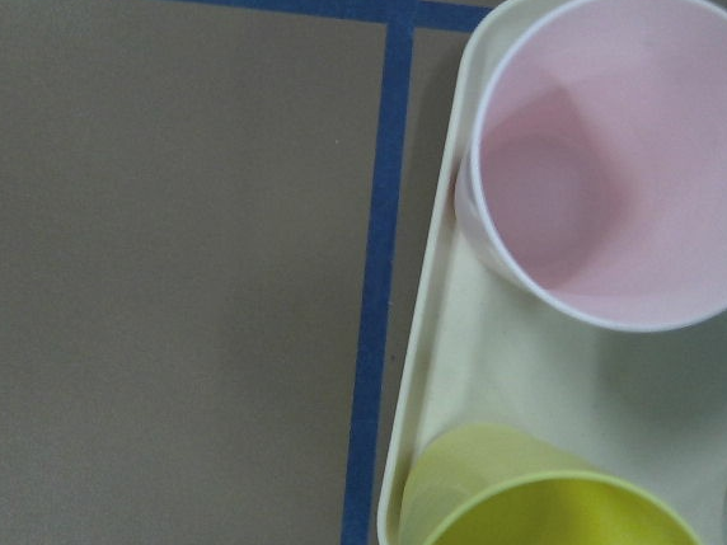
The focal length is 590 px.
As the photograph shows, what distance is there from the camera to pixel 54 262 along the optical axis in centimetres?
21.2

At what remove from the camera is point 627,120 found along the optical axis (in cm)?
18.2

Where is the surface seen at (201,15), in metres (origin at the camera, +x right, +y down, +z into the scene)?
(-0.058, -0.092, 0.212)

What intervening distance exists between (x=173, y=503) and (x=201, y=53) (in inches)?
6.35

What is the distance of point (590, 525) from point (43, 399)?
192 millimetres

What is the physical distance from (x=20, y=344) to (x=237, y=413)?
0.08 metres

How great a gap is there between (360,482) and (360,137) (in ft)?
0.41

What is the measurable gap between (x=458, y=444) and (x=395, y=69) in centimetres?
13.5

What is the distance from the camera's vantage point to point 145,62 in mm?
212

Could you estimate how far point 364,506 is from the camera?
214mm

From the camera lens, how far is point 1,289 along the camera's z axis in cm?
21.1

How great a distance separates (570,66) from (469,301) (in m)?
0.09

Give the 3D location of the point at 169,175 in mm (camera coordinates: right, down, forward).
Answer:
(-69, -34, 212)

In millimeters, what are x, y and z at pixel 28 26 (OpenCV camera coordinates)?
(-119, -87, 211)

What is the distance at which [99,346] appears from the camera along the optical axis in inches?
8.35

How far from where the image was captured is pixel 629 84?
0.547 ft

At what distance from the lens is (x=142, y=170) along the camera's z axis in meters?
0.21

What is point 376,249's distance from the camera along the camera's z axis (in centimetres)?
21.4
